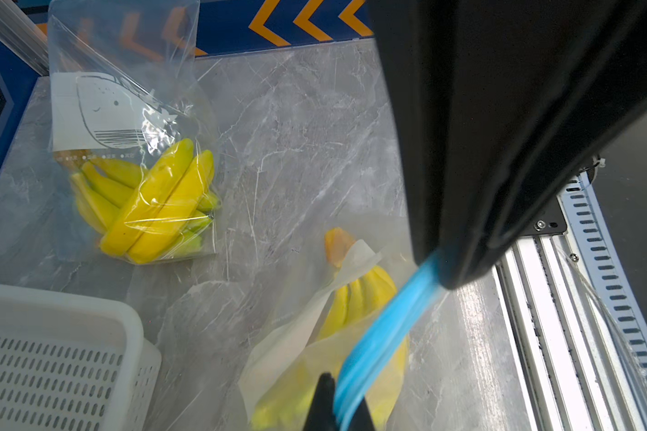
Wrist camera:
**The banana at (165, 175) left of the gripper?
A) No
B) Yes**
B)

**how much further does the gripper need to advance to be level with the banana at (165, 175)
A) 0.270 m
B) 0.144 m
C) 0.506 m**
A)

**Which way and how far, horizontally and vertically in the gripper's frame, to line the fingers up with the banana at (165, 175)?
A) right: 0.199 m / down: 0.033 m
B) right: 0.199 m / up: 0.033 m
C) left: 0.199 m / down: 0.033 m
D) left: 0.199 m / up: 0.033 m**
C)

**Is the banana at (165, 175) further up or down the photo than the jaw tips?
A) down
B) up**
B)

